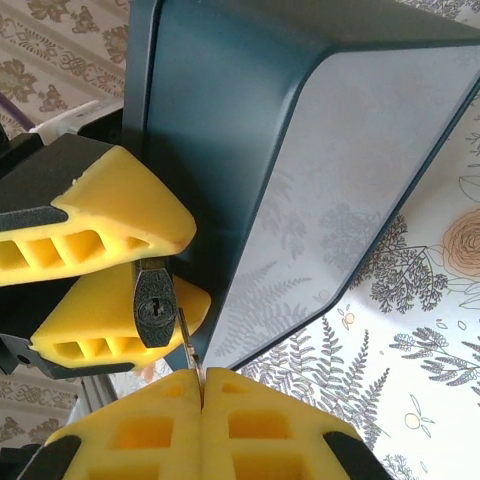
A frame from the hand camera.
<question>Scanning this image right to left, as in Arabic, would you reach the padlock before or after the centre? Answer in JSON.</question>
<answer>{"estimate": "after"}</answer>
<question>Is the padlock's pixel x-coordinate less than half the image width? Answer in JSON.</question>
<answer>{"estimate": "yes"}</answer>
